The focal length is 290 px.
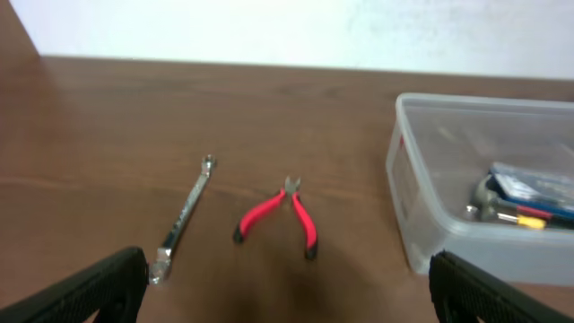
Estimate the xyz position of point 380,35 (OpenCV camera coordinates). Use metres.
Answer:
(0.174, -0.241, 0.551)

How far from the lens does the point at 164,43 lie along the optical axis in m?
0.585

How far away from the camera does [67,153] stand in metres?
0.396

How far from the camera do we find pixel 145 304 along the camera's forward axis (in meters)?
0.257

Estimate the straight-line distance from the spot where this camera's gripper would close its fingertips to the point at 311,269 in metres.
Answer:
0.204

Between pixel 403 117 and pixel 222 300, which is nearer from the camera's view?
pixel 222 300

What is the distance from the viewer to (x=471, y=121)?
1.127 feet

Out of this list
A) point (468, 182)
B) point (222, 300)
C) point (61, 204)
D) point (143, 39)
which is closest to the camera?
point (222, 300)

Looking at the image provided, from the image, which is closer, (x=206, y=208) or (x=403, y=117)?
(x=403, y=117)

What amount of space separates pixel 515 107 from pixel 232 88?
421 mm

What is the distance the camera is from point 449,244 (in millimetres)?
230

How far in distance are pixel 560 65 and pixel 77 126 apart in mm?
879

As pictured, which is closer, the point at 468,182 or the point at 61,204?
the point at 61,204

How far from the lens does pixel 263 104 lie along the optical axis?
495mm

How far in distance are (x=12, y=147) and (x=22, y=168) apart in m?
0.057

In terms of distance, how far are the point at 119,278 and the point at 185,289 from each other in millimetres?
211

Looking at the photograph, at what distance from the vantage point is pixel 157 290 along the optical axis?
0.875 feet

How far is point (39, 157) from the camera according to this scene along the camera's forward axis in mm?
389

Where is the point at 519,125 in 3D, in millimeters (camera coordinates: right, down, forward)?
(276, -44, 344)

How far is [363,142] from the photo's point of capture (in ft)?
1.409

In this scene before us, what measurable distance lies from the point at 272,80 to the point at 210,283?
393mm

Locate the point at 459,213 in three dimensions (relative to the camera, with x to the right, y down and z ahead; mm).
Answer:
(198, 60, 336)

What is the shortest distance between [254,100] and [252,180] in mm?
185

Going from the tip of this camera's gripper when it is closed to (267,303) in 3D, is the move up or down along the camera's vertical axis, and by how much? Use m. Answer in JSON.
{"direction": "down", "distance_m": 0.094}

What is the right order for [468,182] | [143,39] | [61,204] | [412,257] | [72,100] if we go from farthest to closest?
[143,39], [72,100], [468,182], [61,204], [412,257]

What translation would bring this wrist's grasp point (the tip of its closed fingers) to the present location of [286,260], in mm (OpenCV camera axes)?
(-2, 65, 197)

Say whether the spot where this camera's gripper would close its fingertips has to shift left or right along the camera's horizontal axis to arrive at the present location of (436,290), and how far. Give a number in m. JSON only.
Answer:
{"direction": "right", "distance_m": 0.048}
